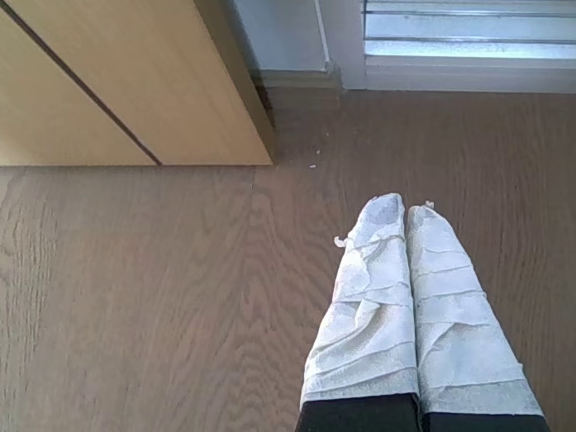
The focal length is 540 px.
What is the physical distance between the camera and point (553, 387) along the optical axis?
0.60m

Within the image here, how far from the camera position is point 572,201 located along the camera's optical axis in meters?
0.67

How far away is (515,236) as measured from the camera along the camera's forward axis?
2.175 ft

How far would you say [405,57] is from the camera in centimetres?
69.9

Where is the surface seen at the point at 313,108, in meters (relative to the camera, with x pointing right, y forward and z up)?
(0.038, 0.766, 0.150)

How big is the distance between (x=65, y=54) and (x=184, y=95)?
4.37 inches

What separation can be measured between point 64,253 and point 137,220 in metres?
0.10

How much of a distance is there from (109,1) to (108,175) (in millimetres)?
370

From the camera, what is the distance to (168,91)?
56.3cm

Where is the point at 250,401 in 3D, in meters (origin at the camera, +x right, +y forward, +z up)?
(-0.043, 0.647, -0.223)

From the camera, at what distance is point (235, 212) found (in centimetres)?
73.2

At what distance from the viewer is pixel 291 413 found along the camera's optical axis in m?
0.63

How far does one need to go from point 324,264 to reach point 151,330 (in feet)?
0.76

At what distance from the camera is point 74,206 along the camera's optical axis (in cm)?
76.9

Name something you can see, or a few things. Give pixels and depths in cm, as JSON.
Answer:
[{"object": "wood floor", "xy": [67, 330], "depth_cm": 71.3}]
